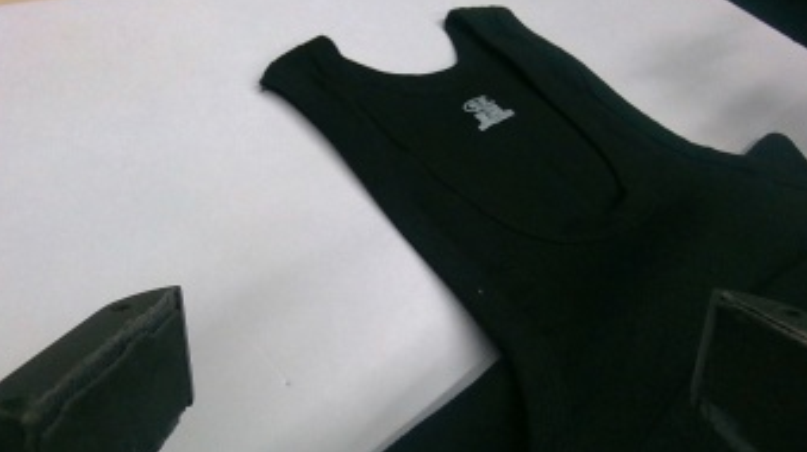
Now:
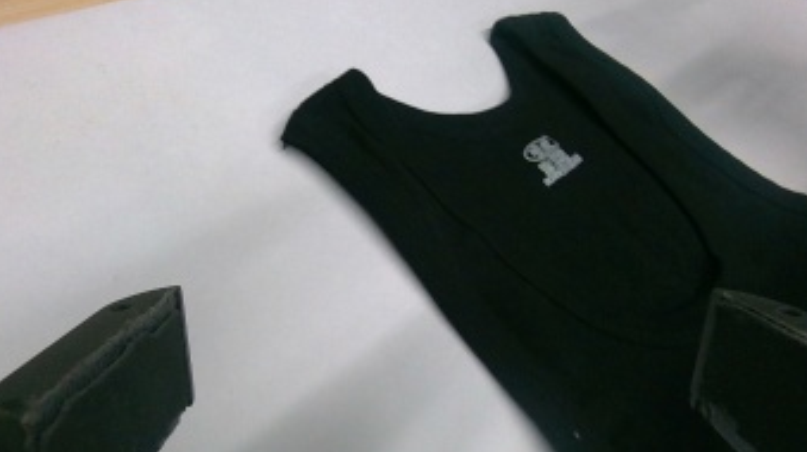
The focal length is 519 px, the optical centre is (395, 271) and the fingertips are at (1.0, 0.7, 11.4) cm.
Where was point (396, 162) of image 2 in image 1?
[352, 104]
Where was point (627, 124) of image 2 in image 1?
[557, 91]
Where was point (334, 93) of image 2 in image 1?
[305, 53]
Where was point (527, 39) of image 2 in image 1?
[476, 25]
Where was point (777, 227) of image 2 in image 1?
[682, 169]
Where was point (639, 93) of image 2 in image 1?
[570, 68]
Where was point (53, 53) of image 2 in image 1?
[86, 18]
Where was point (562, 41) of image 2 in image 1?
[507, 28]
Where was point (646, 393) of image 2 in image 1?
[548, 273]
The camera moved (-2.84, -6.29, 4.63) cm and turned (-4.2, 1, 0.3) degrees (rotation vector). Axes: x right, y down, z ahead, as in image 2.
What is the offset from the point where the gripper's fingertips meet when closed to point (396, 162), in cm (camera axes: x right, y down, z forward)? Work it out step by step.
In image 1: (352, 104)
Lens distortion: small
With the camera's turn undone = (352, 104) rotated by (4.2, -1, -0.3) degrees = (341, 61)
Parallax in y = 61 - 162 = -101 px
Pixels from centre = 61 - 271 = -210 px
Depth = (focal length * move down - pixels from centre * move ahead) / parallax = (519 * (-6.29) - (-210) * 4.63) / (-101) = (-3264.51 - (-972.3)) / (-101) = -2292.21 / (-101) = 22.7 cm
Right of the camera = (x - centre x) * depth / focal length = (396 - 395) * 22.7 / 519 = 0.0 cm
Down from the camera = (y - centre y) * depth / focal length = (162 - 271) * 22.7 / 519 = -4.8 cm
From the fingertips = (right, down, depth) - fingertips = (0.0, -4.8, 22.7) - (1.0, 0.7, 11.4) = (-1.0, -5.5, 11.3) cm
Between the fingers? no
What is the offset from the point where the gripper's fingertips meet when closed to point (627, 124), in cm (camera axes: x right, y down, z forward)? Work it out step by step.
In image 1: (557, 91)
Lens distortion: small
With the camera's turn undone = (557, 91) rotated by (4.2, -1, -0.3) degrees = (551, 47)
Parallax in y = 47 - 124 = -77 px
Pixels from centre = 47 - 271 = -224 px
Depth = (focal length * move down - pixels from centre * move ahead) / parallax = (519 * (-6.29) - (-224) * 4.63) / (-77) = (-3264.51 - (-1037.12)) / (-77) = -2227.39 / (-77) = 28.9 cm
Right of the camera = (x - centre x) * depth / focal length = (627 - 395) * 28.9 / 519 = 12.9 cm
Down from the camera = (y - centre y) * depth / focal length = (124 - 271) * 28.9 / 519 = -8.2 cm
From the fingertips = (right, down, depth) - fingertips = (12.9, -8.2, 28.9) - (1.0, 0.7, 11.4) = (11.9, -8.9, 17.5) cm
Between the fingers? no
